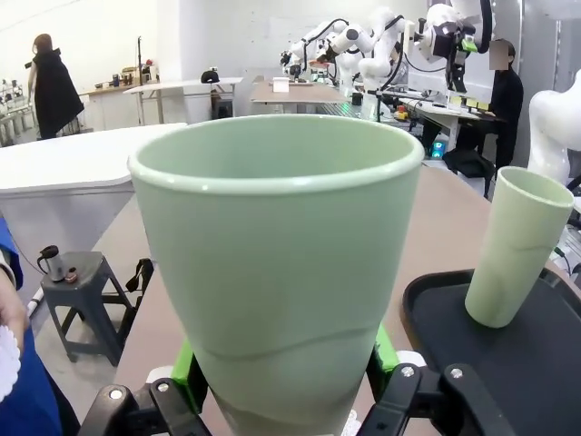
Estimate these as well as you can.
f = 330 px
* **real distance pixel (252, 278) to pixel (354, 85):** 2.76 m
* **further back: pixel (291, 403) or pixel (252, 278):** pixel (291, 403)
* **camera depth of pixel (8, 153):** 1.07 m
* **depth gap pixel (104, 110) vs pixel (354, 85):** 1.13 m
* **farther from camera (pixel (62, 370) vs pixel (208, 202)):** pixel (62, 370)
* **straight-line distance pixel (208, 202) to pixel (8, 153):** 1.63 m
